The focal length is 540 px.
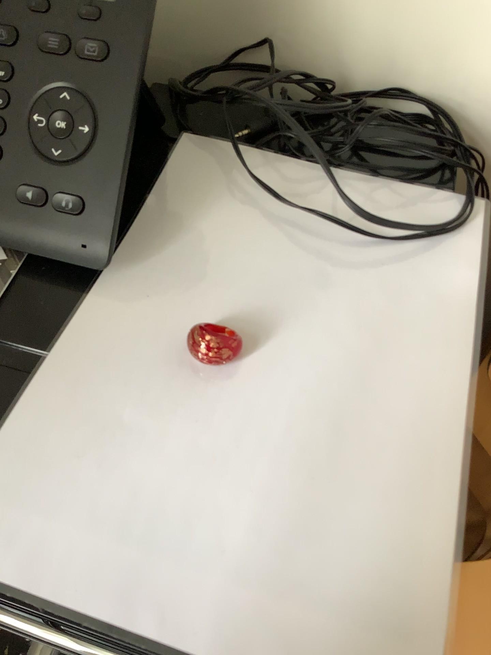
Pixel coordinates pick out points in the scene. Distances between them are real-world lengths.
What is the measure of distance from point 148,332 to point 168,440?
65mm

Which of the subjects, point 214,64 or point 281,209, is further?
point 214,64

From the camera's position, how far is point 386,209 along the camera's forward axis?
350mm

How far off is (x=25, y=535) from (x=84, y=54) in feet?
0.79

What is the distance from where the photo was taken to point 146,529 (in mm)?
232

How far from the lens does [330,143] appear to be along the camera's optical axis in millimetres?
378

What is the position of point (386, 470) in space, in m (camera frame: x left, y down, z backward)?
(-0.06, 0.07, -0.25)

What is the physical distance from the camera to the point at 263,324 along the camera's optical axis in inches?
11.8

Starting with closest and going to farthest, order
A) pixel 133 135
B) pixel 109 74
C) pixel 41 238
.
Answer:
pixel 109 74 → pixel 41 238 → pixel 133 135

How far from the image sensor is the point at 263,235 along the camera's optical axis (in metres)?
0.34

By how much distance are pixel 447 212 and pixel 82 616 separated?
0.98ft

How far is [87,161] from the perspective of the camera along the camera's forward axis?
30cm

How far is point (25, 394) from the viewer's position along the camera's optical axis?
275mm

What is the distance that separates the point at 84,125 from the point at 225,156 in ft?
0.37

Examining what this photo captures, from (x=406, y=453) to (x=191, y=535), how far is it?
10 cm

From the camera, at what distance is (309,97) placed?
1.30ft

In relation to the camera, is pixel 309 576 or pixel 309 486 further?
pixel 309 486

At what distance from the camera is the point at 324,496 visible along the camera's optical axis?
0.24 metres

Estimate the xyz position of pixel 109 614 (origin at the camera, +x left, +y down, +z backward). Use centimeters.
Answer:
(5, 12, -22)

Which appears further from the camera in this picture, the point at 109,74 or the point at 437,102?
the point at 437,102

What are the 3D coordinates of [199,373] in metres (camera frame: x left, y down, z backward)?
(0.02, 0.03, -0.28)

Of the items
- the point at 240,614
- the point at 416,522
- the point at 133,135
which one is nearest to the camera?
the point at 240,614

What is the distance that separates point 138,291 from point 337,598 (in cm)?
19
